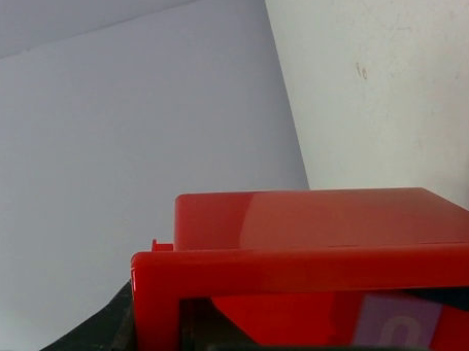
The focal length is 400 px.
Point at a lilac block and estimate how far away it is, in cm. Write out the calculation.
Location: (391, 320)
Edges: (359, 319), (436, 324)
Size in the image = sqrt((436 - 359)^2 + (324 - 319)^2) = 77 px
Actual size ≈ 2.9 cm
Distance from the camera = focal length * actual size / size in the image = 400 * 2.9 / 77 = 15.1 cm
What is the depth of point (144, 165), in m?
0.584
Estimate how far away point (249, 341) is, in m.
0.082
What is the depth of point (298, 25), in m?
0.377
